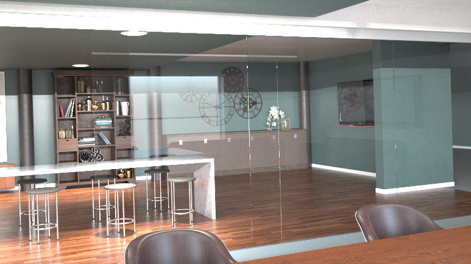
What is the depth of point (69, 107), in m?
9.173
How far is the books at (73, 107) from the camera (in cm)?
923.3
